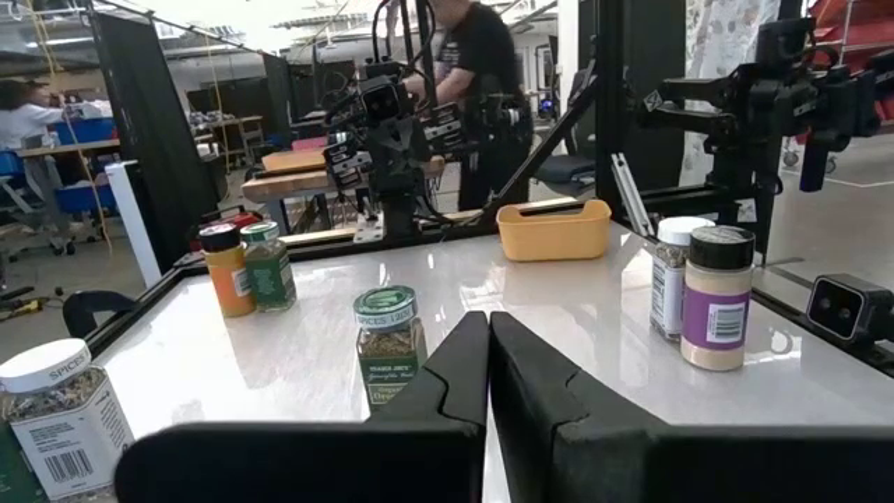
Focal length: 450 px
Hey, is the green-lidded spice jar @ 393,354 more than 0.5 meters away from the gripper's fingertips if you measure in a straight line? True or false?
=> false
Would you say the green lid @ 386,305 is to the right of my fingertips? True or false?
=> false
